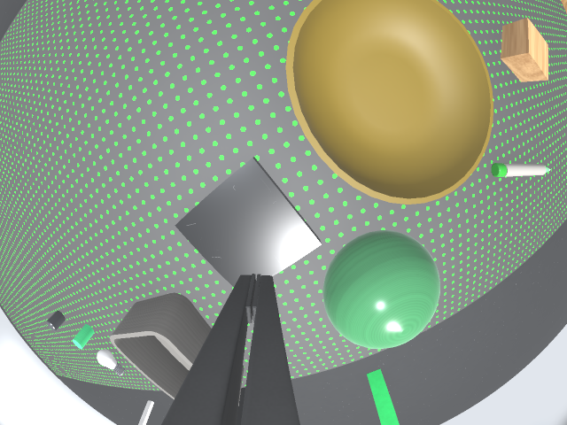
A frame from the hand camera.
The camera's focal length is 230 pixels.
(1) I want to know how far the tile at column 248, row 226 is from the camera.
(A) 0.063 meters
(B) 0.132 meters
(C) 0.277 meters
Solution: B
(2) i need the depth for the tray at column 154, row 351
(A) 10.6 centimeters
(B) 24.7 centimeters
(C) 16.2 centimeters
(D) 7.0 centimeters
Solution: C
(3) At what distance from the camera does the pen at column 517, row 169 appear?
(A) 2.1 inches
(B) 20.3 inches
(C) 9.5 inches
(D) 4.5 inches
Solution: D
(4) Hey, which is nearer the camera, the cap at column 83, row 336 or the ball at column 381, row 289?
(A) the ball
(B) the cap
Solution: A
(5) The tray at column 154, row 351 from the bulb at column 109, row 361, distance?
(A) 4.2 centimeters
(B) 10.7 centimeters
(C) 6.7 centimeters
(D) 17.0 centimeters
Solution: B
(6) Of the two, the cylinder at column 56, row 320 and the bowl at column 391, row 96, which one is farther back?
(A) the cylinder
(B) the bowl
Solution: A
